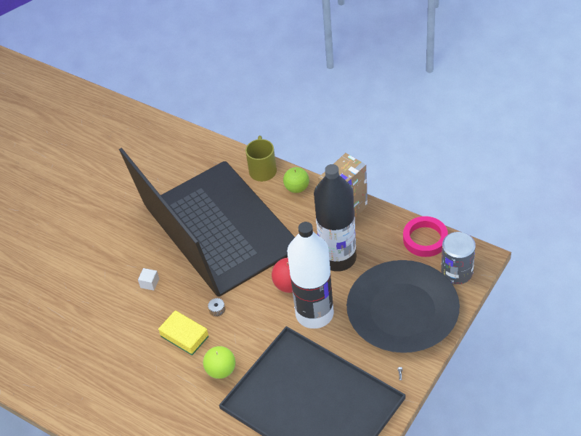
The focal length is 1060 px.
**How far from the camera would you say the spot at (204,182) is?**
9 feet

**what is distance of the gear @ (216,307) to the camera**
8 feet

**depth from camera for the block @ (148,279)**
8 feet

